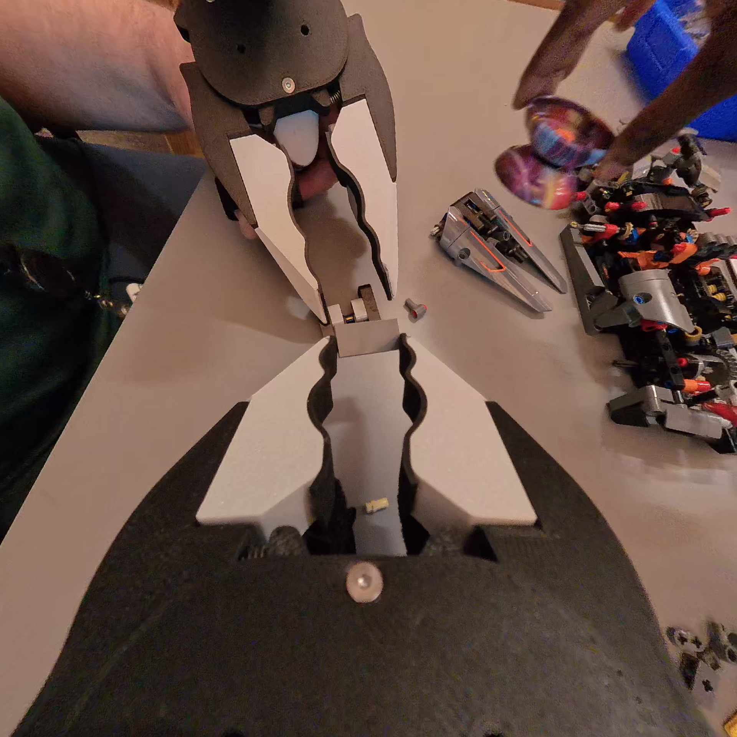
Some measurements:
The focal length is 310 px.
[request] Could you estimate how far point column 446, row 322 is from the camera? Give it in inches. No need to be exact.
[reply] Looks like 9 inches.
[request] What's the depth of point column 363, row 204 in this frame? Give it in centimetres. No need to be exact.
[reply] About 17 centimetres.
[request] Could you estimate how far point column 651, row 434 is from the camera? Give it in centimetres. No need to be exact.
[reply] Approximately 20 centimetres.
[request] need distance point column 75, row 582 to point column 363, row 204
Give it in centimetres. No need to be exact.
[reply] ~23 centimetres
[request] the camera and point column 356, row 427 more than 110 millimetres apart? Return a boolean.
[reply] true
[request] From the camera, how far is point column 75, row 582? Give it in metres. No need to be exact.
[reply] Estimated at 0.14 metres.
